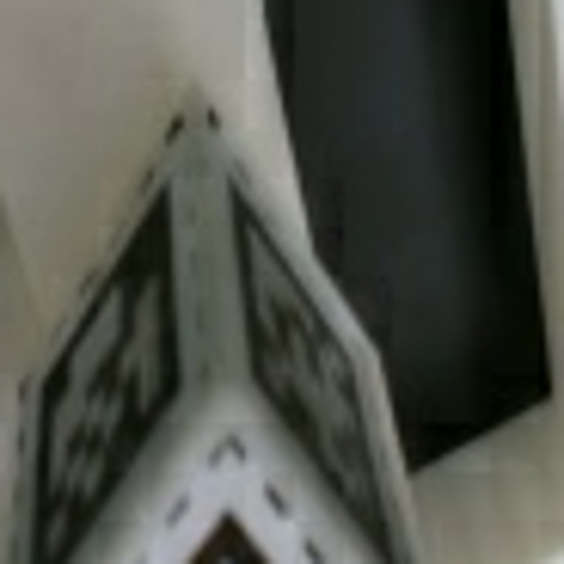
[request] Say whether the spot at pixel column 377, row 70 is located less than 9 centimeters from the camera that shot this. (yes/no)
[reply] no
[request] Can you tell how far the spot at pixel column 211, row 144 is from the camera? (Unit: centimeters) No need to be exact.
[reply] It's 10 centimeters away.
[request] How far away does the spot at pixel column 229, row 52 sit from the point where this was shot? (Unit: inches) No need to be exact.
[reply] The depth is 4 inches.
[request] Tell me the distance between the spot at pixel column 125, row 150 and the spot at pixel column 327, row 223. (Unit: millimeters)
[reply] About 124 millimeters apart.
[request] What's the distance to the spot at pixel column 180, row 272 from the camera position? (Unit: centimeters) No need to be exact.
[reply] Looks like 9 centimeters.
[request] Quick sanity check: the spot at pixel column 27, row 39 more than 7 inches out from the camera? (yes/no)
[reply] no
